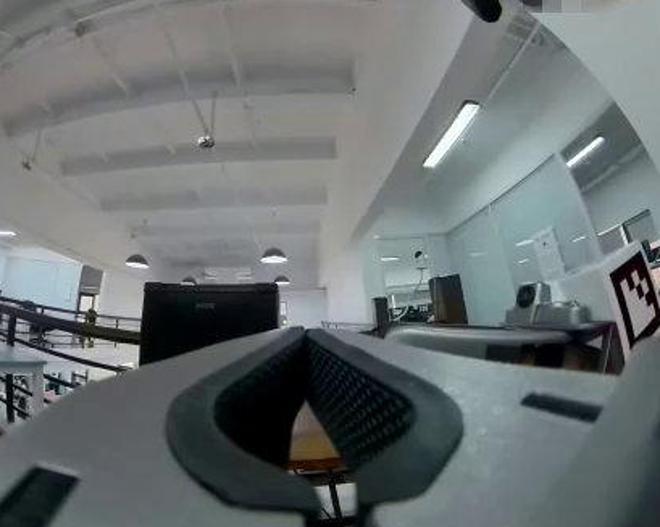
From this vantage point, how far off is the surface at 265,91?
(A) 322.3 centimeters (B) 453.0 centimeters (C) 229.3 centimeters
(C) 229.3 centimeters
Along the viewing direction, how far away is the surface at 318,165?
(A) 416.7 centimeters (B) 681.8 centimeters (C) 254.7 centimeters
(A) 416.7 centimeters
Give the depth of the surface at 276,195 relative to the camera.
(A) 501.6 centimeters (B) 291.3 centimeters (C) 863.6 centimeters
(A) 501.6 centimeters
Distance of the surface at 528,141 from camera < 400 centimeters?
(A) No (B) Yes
(B) Yes
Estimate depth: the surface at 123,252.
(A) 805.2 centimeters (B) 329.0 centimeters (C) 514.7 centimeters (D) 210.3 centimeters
(C) 514.7 centimeters
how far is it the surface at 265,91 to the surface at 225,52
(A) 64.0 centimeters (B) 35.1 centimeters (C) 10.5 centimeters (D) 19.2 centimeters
(A) 64.0 centimeters
